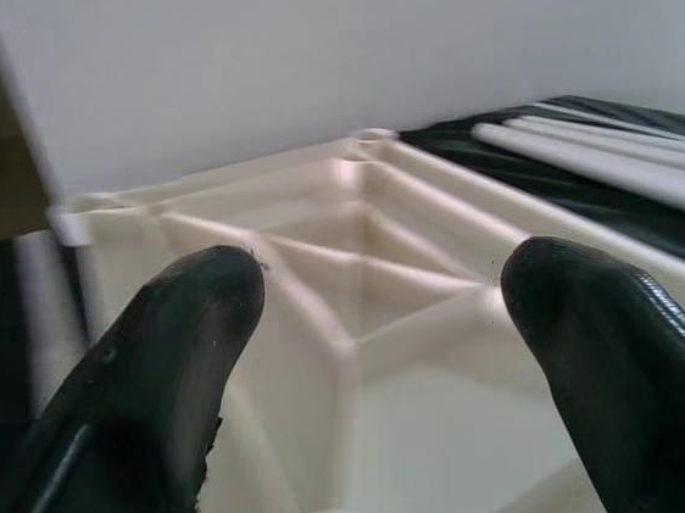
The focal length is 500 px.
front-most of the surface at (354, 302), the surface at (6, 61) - the surface at (354, 302)
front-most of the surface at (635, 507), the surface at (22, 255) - the surface at (635, 507)
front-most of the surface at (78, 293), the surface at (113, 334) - the surface at (113, 334)
